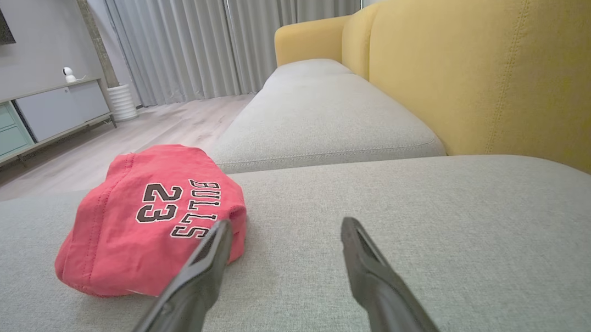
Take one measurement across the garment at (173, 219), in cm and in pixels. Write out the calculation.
Actual size: about 12.6 cm
Edges: (75, 221), (245, 219)
Apparent size = sqrt((245 - 75)^2 + (221 - 219)^2) = 170 px
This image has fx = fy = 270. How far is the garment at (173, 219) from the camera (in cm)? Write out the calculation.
Depth = focal length * actual size / apparent size = 270 * 12.6 / 170 = 20.0 cm
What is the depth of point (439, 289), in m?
0.193
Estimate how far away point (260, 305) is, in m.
0.199
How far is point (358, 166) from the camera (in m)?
0.413
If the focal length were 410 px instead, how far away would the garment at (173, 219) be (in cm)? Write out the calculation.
Depth = focal length * actual size / apparent size = 410 * 12.6 / 170 = 30.4 cm
